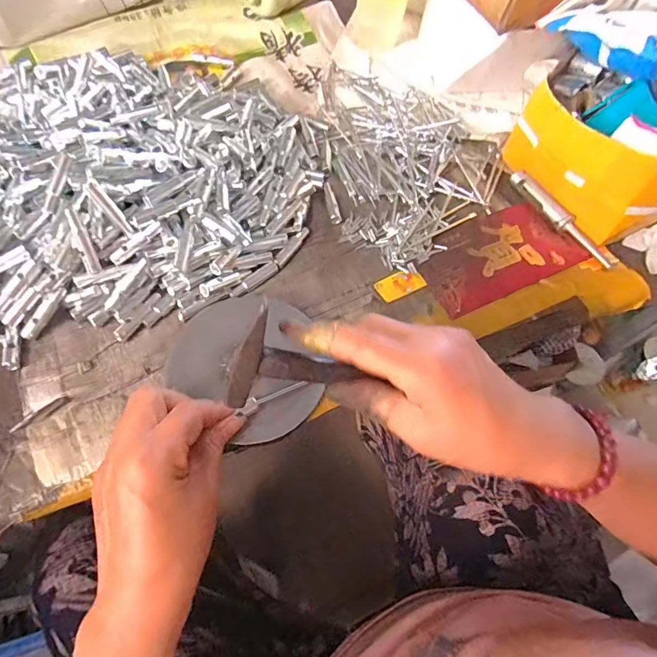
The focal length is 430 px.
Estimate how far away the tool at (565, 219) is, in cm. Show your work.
Edges: (512, 173), (610, 267)
Actual span parallel to the image plane: about 13.8 cm
Apparent span = sqrt((610 - 512)^2 + (267 - 173)^2) = 136 px
Distance = focal length * actual span / apparent span = 430 * 13.8 / 136 = 43.6 cm
